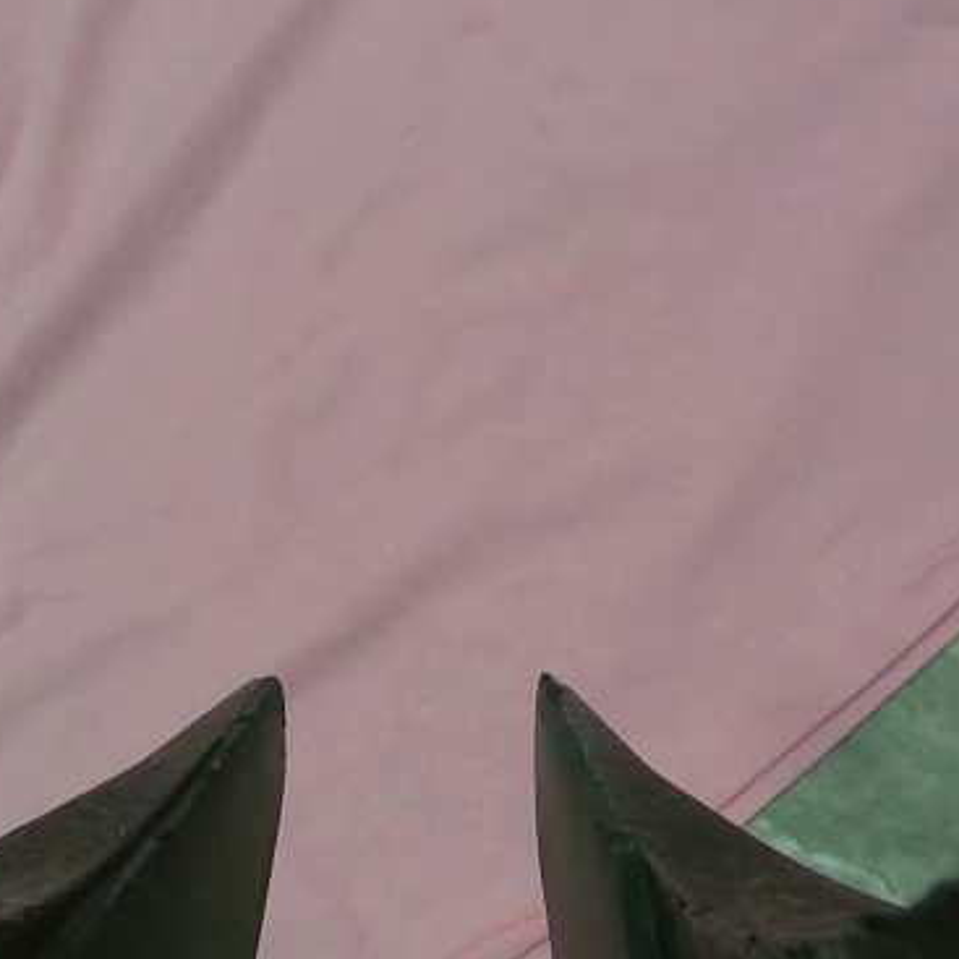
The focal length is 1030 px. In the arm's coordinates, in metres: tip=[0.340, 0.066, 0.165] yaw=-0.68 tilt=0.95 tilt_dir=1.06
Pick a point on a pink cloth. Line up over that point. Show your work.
Pink cloth: pixel (97, 338)
Going straight down, the gripper lands at: (557, 673)
Gap right in the picture ≈ -0.151 m
Gap up in the picture ≈ 0.108 m
Picture right, in the arm's axes = (cos(yaw), sin(yaw)) = (cos(-0.68), sin(-0.68)) = (0.778, -0.629)
Picture up, in the arm's axes = (-sin(yaw), cos(yaw)) = (0.629, 0.778)
Move = gap right · picture right + gap up · picture up = -0.151 · (0.778, -0.629) + 0.108 · (0.629, 0.778) = (-0.050, 0.179) m
New position = tip + move = (0.340, 0.066) + (-0.050, 0.179) = (0.290, 0.245) m
Length of the move = √((-0.050)² + 0.179²) = 0.186 m
Lined up already (within 0.02 m)? 0.186 ≥ 0.02, so no
